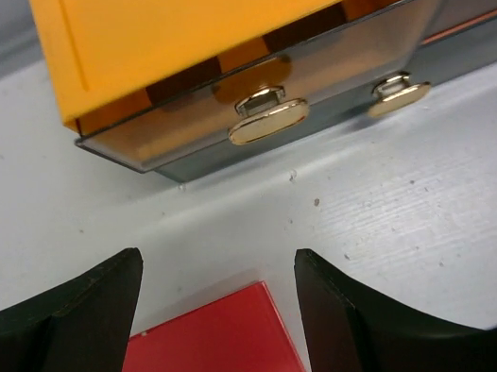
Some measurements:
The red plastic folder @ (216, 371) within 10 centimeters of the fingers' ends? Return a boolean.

False

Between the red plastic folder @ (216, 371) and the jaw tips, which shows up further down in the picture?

The red plastic folder @ (216, 371)

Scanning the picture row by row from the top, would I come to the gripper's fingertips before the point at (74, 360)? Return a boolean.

True

